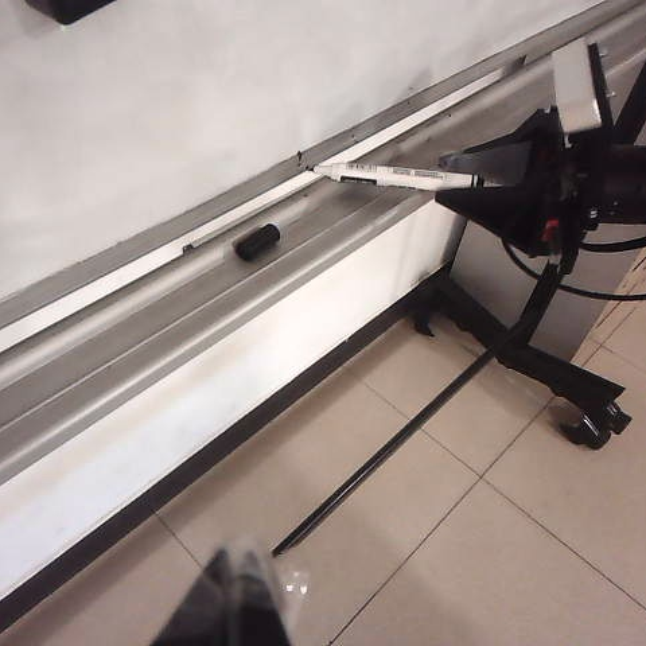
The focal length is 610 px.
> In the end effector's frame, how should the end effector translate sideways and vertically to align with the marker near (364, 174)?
0.064 metres to the right, 0.051 metres down
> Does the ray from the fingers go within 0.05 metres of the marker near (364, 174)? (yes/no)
no
